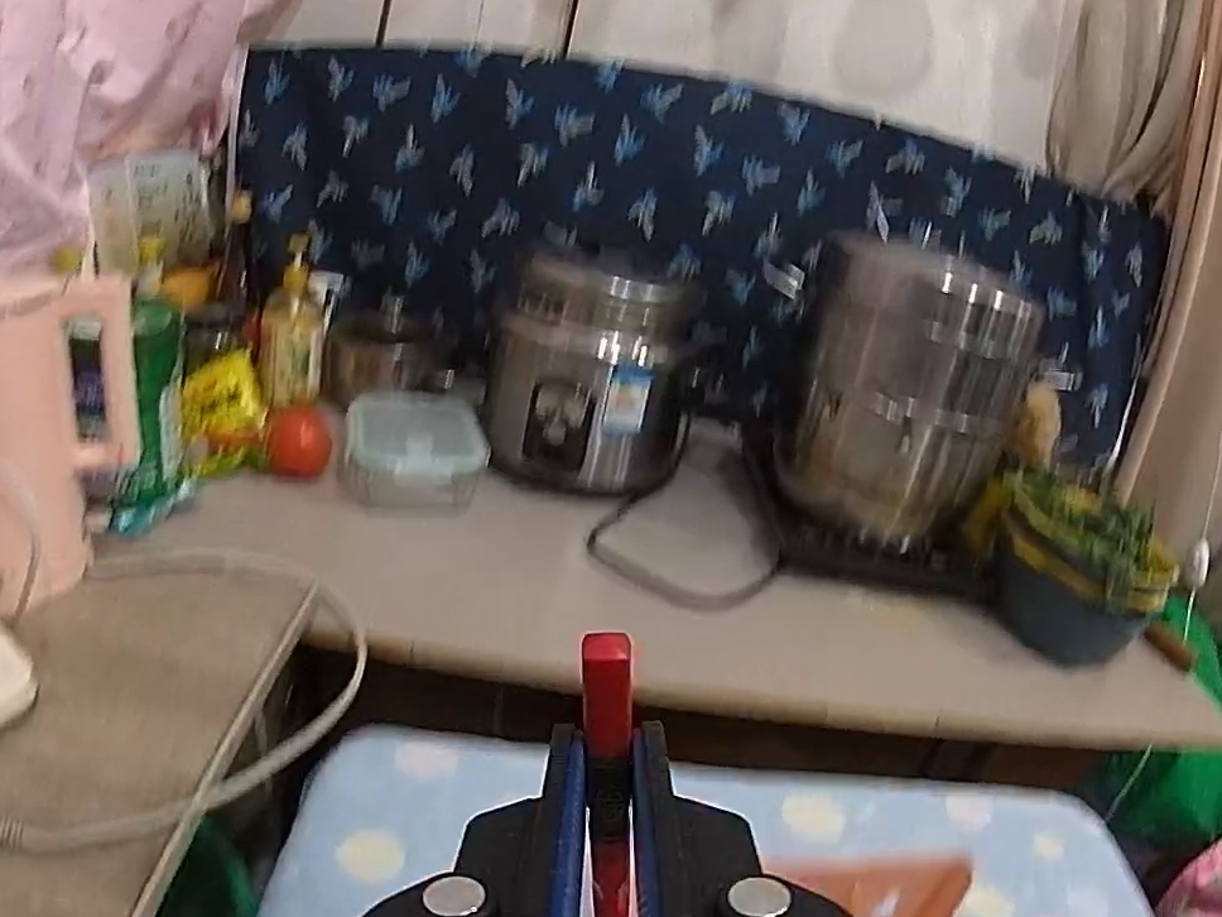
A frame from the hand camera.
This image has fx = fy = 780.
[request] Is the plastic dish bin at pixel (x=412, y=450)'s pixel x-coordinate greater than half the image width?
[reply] no
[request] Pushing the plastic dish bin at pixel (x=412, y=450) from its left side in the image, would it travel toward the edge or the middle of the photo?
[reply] the middle
